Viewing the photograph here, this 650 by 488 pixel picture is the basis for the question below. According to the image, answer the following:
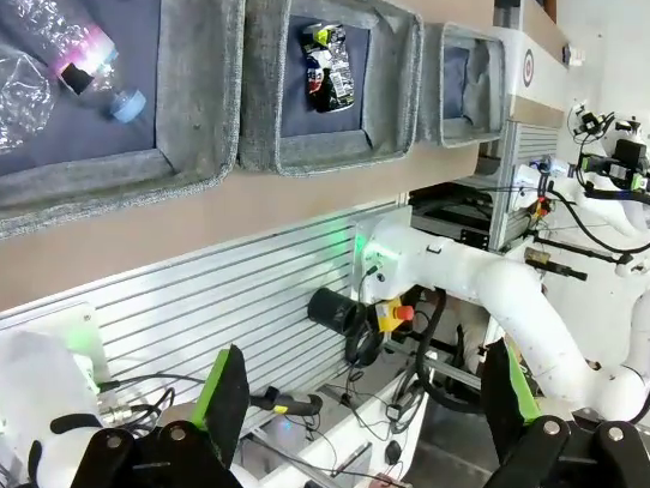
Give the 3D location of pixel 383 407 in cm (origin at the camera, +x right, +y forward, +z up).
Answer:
(16.0, 114.8, -45.5)

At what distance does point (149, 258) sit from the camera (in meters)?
0.447

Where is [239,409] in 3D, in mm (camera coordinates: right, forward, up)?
(-28, 131, -53)

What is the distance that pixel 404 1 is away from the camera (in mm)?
644

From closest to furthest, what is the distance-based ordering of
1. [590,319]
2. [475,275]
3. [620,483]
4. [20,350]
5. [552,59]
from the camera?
[620,483]
[20,350]
[475,275]
[552,59]
[590,319]

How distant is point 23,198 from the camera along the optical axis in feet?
1.025

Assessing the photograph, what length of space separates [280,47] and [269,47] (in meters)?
0.015

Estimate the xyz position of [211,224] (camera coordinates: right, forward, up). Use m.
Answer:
(-0.133, 0.500, 0.022)

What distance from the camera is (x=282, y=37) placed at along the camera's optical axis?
0.390 m

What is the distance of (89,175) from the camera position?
36.0 cm

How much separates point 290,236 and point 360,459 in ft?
2.262

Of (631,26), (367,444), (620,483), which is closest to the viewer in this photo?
(620,483)

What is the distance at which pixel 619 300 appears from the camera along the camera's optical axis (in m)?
2.921

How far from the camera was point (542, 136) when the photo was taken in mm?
2161

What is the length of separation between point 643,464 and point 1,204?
424 mm

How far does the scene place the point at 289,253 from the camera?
83.5 centimetres

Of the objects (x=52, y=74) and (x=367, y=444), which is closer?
(x=52, y=74)

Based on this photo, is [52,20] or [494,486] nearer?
[494,486]

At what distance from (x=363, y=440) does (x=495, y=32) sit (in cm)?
161.9

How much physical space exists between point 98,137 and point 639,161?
80.5cm

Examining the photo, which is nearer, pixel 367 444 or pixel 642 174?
pixel 642 174

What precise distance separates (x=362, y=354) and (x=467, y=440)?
101.76 inches

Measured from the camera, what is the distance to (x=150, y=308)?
62.1 cm
